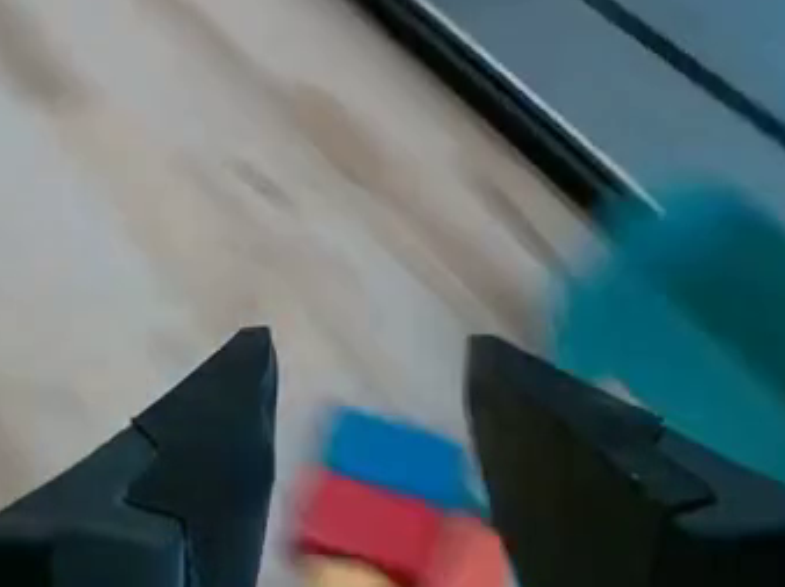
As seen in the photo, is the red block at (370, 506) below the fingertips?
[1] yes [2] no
1
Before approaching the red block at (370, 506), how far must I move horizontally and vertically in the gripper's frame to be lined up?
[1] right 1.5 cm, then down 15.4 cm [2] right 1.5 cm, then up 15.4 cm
1
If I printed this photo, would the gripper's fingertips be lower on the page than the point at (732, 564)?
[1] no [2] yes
1
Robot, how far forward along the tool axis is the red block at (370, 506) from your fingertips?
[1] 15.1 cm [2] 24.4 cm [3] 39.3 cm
1
